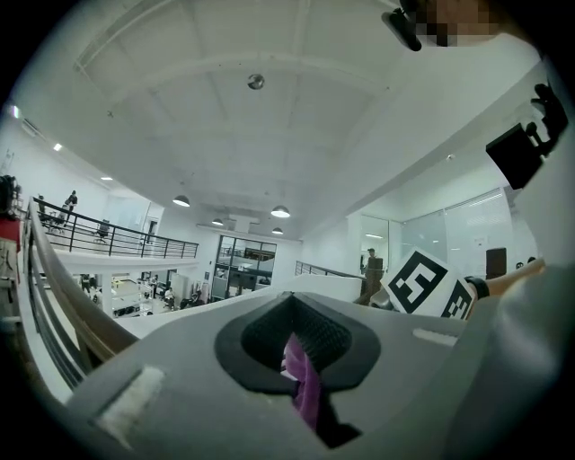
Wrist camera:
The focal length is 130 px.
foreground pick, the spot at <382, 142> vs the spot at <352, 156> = The spot at <382, 142>.
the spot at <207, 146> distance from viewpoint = 3.00m.
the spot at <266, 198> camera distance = 5.36m.
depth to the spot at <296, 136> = 2.61m.
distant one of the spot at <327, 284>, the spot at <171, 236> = The spot at <171, 236>.
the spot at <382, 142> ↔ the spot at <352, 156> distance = 0.88m.
